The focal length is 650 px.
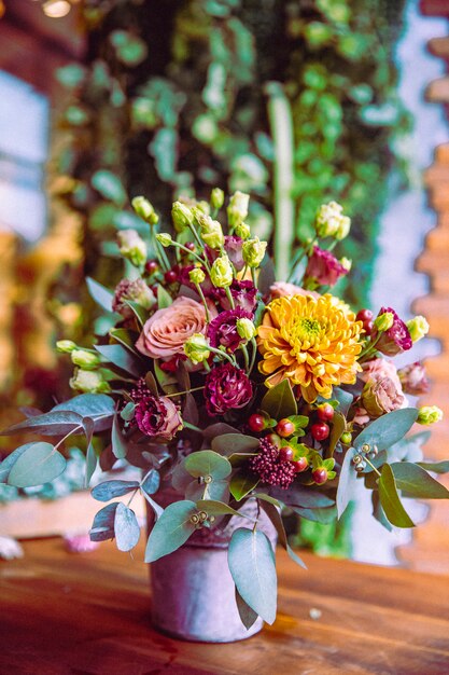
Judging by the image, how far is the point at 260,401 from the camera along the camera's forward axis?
29.7 inches

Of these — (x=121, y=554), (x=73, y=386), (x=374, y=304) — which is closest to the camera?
(x=73, y=386)

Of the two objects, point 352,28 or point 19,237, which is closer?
point 352,28

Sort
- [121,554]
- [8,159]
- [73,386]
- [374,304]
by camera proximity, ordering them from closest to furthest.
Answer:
[73,386] < [121,554] < [374,304] < [8,159]

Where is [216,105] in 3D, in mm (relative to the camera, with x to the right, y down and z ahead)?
(-21, -659, 1837)

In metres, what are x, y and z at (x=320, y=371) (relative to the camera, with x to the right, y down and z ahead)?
(0.10, 0.04, 0.67)

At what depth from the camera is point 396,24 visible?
176 centimetres

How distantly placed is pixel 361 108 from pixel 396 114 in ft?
0.32

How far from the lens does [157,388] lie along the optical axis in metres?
0.76

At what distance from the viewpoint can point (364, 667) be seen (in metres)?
0.77

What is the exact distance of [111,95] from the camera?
6.39 feet

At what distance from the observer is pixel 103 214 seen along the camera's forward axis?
1.92 metres

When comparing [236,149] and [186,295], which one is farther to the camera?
[236,149]

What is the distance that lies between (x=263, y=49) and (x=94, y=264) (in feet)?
2.58

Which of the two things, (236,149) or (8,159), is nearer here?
(236,149)

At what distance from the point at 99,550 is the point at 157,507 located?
1.83ft

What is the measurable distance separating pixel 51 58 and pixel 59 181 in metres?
1.30

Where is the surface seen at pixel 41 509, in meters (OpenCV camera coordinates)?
(-0.37, 0.34, 1.29)

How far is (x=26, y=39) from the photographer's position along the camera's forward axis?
3320 mm

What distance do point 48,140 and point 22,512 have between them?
2.74 meters

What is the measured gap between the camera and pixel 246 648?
80 cm

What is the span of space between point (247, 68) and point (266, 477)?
1.46 m

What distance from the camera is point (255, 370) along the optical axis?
2.47 ft
